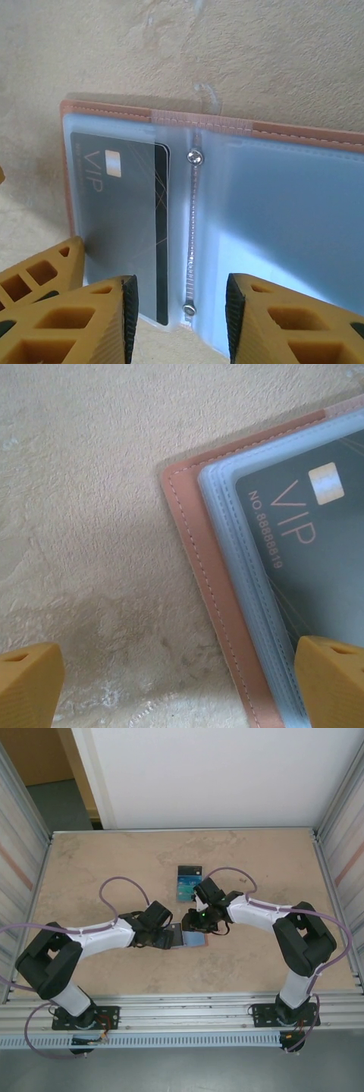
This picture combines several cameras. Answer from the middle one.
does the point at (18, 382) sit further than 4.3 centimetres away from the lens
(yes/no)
Yes.
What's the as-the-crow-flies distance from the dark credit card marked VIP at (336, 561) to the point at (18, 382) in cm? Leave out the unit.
12.1
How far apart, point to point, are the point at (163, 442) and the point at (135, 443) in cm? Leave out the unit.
1.0
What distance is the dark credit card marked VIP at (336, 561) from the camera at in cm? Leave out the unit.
9.3
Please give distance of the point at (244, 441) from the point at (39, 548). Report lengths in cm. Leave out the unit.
8.1
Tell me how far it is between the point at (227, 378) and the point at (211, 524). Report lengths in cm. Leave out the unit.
5.1
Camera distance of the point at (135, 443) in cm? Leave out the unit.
10.2
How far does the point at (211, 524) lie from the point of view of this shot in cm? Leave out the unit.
10.2
